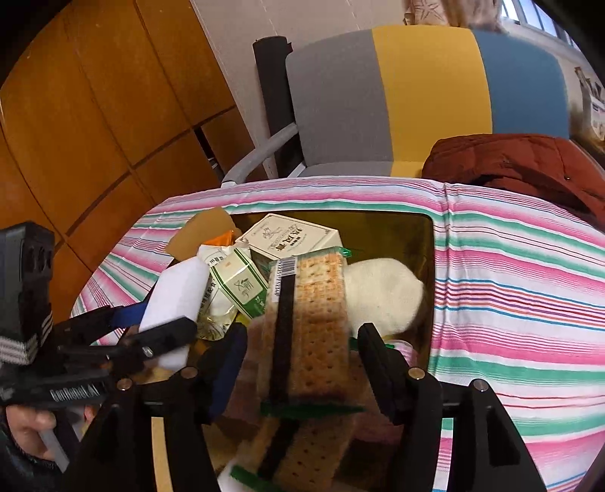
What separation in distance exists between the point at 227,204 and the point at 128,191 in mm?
625

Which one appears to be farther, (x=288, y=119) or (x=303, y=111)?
(x=288, y=119)

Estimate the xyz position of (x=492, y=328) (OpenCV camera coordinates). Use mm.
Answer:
(156, 51, 137)

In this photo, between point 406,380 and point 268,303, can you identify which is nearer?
point 406,380

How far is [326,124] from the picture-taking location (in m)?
0.772

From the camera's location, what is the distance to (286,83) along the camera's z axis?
0.780 metres

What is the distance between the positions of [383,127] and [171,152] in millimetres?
888

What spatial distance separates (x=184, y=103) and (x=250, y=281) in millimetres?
1163

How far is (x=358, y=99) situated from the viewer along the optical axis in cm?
64.9

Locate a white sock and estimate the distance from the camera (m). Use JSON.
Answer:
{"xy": [382, 295], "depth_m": 0.148}

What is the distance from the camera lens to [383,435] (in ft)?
0.314

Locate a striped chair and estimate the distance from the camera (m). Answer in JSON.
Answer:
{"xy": [427, 98], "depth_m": 0.527}

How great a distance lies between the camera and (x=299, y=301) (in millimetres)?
130

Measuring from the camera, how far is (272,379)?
106 millimetres

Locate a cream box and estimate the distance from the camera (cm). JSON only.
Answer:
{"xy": [291, 238], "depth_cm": 19.8}

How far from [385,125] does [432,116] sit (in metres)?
0.172

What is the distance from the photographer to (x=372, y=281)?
153mm

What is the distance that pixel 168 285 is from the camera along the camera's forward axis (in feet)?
0.541

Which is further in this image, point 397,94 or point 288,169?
point 288,169

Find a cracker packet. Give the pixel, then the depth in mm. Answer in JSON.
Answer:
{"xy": [306, 326], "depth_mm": 119}

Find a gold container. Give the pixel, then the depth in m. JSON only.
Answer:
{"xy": [382, 227], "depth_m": 0.199}

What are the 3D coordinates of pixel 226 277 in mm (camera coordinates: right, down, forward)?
(-51, 8, 156)
